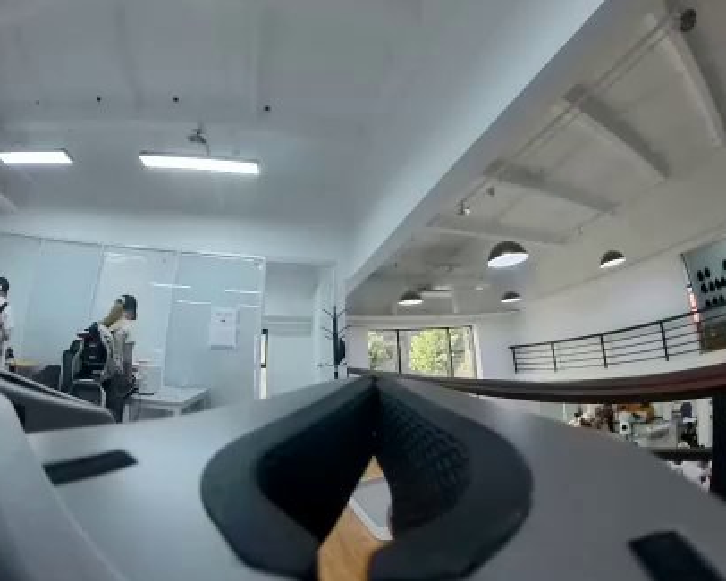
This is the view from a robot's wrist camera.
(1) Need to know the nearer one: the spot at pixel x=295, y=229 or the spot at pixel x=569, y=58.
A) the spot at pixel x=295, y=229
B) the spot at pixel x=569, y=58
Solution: B
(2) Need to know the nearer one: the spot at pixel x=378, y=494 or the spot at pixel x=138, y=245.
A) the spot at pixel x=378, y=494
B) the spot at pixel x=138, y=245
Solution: A
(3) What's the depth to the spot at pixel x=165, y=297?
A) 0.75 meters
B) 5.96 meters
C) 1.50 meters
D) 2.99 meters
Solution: D
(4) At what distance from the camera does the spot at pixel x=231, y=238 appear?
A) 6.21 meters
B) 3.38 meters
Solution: B
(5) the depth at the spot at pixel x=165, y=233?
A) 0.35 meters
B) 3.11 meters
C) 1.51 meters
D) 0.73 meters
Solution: B
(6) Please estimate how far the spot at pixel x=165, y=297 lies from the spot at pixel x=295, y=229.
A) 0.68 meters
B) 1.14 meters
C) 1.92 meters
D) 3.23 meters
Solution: C
